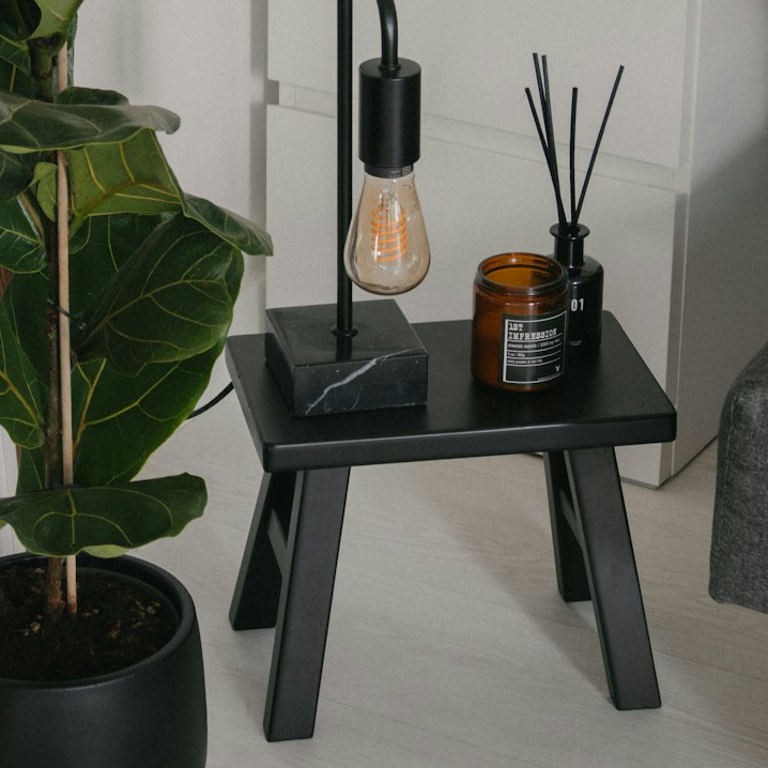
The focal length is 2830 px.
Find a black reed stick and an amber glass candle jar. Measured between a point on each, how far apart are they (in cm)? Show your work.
Black reed stick: pixel (571, 141), depth ≈ 226.7 cm
Amber glass candle jar: pixel (520, 321), depth ≈ 214.0 cm
Difference across the image ≈ 14.4 cm
Depth difference = 226.7 - 214.0 = 12.7 cm
Total distance = √(difference across the image² + depth difference²) = √(14.4² + 12.7²) = 19.2 cm
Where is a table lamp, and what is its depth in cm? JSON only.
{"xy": [366, 237], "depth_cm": 207.9}
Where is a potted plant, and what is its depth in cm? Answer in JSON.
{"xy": [42, 153], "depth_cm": 190.4}
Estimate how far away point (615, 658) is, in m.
2.19
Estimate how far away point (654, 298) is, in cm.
241.1
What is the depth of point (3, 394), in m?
2.00
